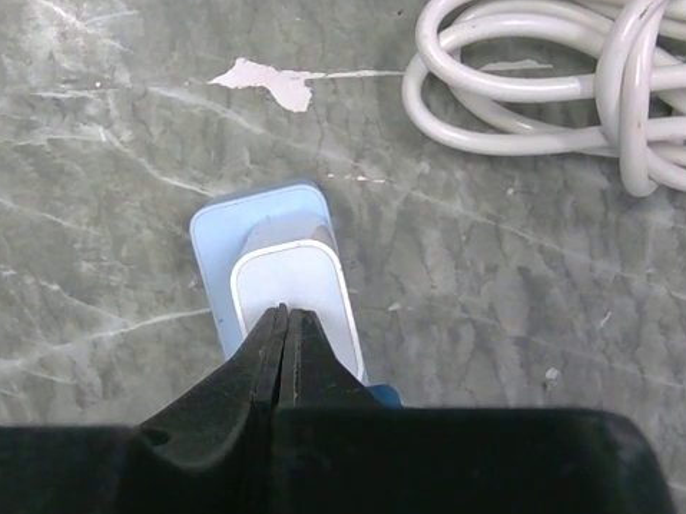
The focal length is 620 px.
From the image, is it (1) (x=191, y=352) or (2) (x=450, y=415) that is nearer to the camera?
(2) (x=450, y=415)

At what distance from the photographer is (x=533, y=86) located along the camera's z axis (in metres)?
0.185

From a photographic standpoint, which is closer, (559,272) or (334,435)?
(334,435)

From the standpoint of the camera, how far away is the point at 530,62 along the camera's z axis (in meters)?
0.213

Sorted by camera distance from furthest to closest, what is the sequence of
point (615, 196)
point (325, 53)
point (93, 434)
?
1. point (615, 196)
2. point (325, 53)
3. point (93, 434)

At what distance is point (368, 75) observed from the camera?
0.210 m

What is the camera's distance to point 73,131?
0.206 m

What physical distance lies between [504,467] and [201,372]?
212mm

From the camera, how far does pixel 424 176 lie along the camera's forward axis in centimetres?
22.1

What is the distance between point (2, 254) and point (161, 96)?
8.1cm

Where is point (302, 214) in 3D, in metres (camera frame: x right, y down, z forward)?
(-0.012, -0.013, 0.191)

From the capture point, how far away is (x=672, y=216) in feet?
0.763

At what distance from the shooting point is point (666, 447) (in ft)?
0.848

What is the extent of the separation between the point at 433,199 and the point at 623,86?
0.071 metres

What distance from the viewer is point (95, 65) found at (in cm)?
20.2

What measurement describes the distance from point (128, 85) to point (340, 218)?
85 millimetres

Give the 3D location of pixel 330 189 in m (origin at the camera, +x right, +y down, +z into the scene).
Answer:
(-0.005, -0.024, 0.219)

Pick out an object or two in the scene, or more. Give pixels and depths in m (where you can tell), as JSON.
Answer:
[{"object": "worktop", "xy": [56, 120], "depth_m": 0.205}, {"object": "coiled cable", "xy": [643, 62]}, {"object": "blue socket block", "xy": [218, 236], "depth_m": 0.192}, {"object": "white plug", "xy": [288, 277], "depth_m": 0.154}]
